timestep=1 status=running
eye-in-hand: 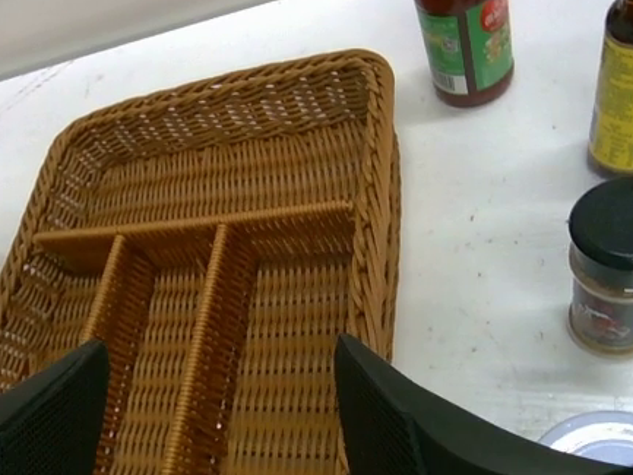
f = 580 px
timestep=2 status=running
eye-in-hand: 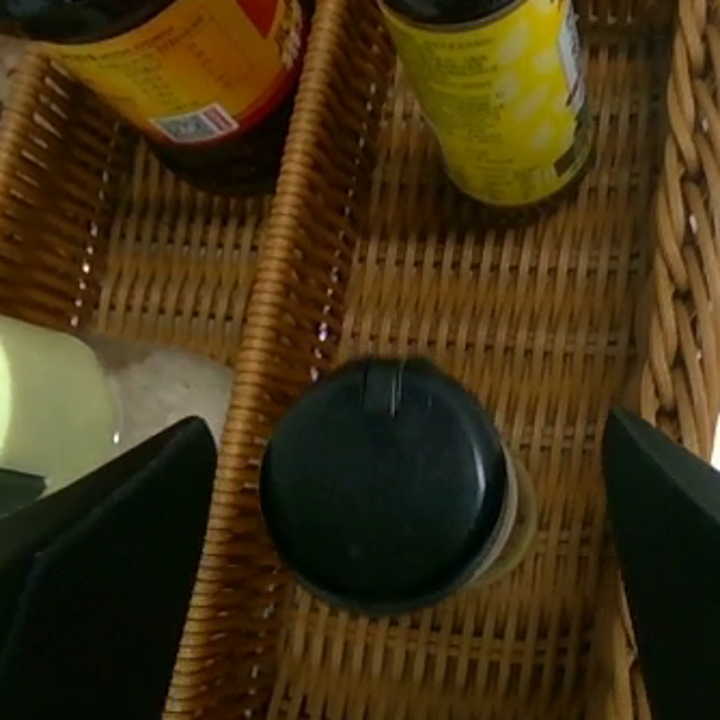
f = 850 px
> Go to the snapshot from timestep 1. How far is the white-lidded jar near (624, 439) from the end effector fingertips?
The white-lidded jar near (624, 439) sits 145 mm from the gripper's fingertips.
